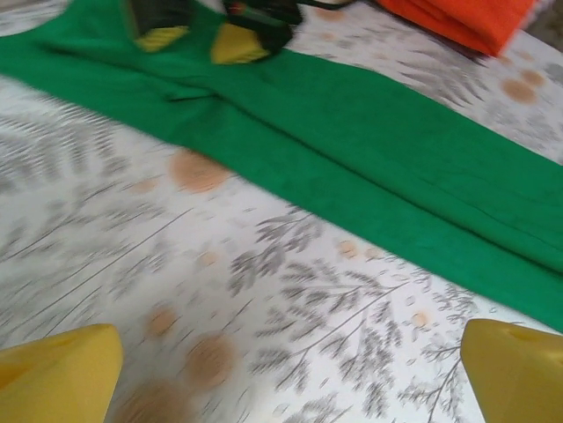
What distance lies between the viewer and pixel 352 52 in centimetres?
37.9

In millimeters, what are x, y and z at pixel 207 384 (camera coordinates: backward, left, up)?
(-192, 44, -97)

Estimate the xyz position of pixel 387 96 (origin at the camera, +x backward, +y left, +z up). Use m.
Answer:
(-0.332, -0.100, 0.112)

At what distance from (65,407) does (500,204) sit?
31.9cm

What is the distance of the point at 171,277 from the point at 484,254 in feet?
0.75

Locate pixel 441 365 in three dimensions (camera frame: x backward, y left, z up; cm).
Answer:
(-21.6, -10.0, -9.7)

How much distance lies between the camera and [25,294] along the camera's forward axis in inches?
8.00

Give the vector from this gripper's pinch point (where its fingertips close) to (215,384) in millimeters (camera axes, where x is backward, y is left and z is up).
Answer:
(-99, 41, -63)

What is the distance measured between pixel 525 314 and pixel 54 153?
36.5 cm

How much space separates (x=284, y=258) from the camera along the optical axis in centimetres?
23.9

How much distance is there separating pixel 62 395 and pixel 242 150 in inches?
8.91

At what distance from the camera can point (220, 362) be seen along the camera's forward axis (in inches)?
7.84

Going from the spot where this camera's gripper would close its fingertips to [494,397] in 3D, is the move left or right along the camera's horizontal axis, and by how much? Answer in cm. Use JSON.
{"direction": "right", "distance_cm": 4.8}

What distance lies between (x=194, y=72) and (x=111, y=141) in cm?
9.5

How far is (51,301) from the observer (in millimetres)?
203

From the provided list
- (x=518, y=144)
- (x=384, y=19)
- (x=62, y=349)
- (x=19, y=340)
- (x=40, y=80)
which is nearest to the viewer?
(x=62, y=349)

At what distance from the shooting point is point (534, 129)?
1.155 ft

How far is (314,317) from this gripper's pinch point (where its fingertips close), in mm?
133

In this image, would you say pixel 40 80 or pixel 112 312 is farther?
pixel 40 80

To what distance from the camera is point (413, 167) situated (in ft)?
0.98

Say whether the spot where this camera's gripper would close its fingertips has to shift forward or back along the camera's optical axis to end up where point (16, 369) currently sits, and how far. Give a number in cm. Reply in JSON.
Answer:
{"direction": "back", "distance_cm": 2.2}

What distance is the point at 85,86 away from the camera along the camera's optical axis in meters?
0.29

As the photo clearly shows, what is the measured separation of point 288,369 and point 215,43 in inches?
11.53

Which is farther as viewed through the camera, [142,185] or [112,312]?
[142,185]

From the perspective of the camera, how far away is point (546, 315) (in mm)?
239

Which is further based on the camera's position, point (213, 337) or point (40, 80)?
point (40, 80)

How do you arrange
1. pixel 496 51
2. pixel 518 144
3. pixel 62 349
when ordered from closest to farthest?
pixel 62 349
pixel 518 144
pixel 496 51
